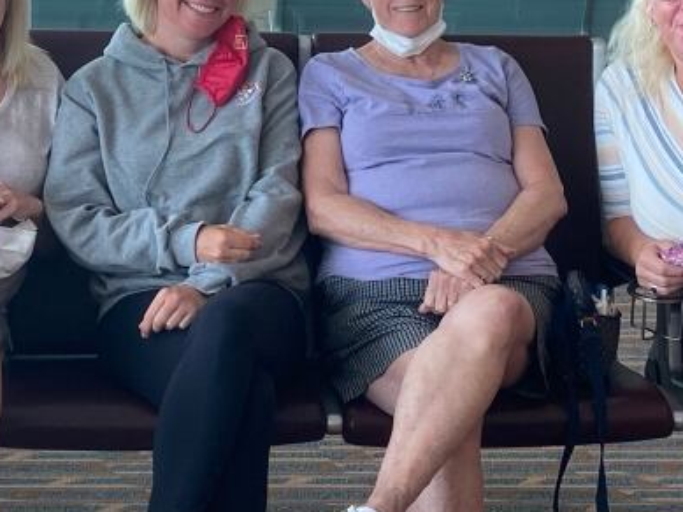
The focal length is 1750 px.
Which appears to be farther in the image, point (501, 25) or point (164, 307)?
point (501, 25)

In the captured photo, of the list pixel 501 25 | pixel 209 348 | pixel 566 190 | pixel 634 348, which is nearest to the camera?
pixel 209 348

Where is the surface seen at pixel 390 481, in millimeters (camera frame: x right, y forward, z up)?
(76, 2724, -350)

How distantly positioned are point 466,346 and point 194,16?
0.81 metres

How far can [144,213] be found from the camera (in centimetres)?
303

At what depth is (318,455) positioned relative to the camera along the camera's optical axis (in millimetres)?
4039

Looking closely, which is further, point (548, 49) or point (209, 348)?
point (548, 49)

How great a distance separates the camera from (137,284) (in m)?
3.05

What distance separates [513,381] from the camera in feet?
9.62

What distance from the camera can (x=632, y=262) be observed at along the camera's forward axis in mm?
3140

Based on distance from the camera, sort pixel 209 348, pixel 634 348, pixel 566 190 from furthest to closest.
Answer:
1. pixel 634 348
2. pixel 566 190
3. pixel 209 348

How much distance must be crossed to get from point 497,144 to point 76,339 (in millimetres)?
865

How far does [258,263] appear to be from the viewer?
9.96 feet

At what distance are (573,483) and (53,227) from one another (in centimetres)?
141

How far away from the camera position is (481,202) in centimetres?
319

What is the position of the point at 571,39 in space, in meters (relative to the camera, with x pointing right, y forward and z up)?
(0.45, 3.44, 0.43)

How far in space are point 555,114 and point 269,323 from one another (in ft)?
2.80

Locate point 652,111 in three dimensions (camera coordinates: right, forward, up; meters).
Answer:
(0.56, 3.16, 0.26)

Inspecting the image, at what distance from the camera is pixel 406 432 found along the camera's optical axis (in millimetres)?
2754

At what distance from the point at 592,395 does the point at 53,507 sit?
1.32 metres

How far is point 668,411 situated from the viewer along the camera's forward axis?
2902 mm

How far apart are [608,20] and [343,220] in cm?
423
